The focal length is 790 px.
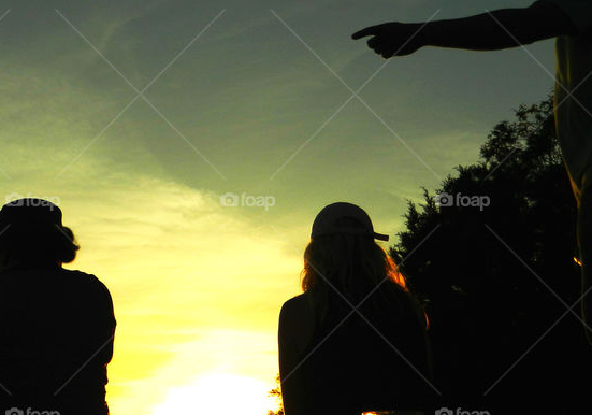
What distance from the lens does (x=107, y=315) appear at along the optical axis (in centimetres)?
383

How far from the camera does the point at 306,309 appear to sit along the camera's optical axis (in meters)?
3.52

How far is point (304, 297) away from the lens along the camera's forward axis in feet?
11.7

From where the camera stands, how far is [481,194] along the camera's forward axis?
27047mm

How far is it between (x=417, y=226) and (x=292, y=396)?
25.6 metres

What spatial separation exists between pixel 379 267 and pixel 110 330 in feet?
4.45

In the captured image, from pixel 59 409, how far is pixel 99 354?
1.05 ft

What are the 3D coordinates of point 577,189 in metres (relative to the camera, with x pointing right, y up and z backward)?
(1.08, 0.06, -3.16)

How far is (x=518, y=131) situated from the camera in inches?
1179

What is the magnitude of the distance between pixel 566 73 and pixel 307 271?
1392 mm

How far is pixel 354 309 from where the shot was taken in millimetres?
3482

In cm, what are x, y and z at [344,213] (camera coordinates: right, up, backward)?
(22, -3, -370)

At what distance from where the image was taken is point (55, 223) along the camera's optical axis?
13.0 ft

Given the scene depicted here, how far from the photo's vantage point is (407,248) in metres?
28.2

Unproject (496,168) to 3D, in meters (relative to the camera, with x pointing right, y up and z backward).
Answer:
(6.94, 1.33, -28.32)

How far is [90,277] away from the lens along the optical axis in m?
3.87

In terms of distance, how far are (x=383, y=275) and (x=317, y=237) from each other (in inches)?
13.8
